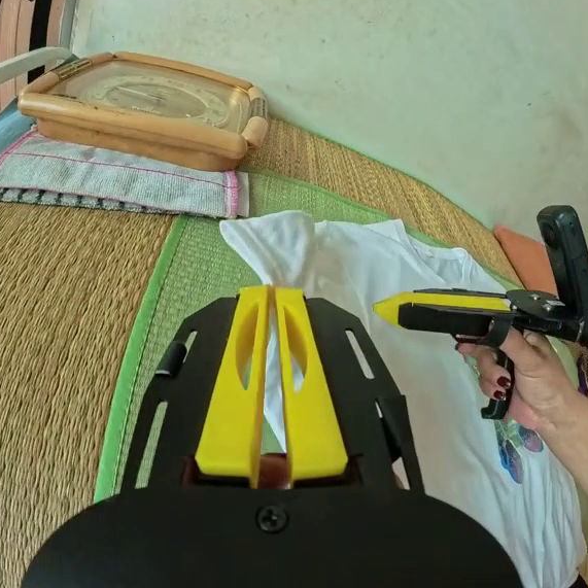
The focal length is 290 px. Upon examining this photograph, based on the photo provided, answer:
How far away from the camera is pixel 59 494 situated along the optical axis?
12.9 cm

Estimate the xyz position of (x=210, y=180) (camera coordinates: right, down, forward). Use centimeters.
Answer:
(-10.6, -14.7, 35.0)

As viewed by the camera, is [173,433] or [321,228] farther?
[321,228]

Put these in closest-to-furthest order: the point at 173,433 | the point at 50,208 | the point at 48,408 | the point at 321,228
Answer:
the point at 173,433 → the point at 48,408 → the point at 50,208 → the point at 321,228

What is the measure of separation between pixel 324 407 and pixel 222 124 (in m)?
0.503

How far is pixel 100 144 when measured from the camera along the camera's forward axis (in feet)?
1.037

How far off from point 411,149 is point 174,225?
2.276 ft

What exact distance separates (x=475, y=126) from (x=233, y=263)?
31.51 inches

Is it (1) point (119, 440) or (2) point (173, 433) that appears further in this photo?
(1) point (119, 440)

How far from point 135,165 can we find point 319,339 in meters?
0.351

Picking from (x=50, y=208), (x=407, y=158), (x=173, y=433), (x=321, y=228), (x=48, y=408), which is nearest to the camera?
(x=173, y=433)

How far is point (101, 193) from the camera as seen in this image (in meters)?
0.269

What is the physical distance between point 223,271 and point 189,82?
0.481 meters

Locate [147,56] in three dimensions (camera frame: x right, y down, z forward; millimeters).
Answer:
(-313, -533, 462)

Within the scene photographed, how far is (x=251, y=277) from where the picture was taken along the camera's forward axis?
32.2cm

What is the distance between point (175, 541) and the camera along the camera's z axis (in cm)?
4.0

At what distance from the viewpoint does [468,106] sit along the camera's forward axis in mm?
608

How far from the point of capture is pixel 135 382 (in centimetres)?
20.3

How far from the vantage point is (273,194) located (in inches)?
17.07

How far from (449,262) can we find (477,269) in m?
0.097

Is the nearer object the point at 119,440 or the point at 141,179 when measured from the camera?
the point at 119,440

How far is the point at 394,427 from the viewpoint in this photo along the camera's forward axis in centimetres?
7.0

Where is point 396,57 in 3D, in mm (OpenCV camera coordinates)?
(252, -554, 526)
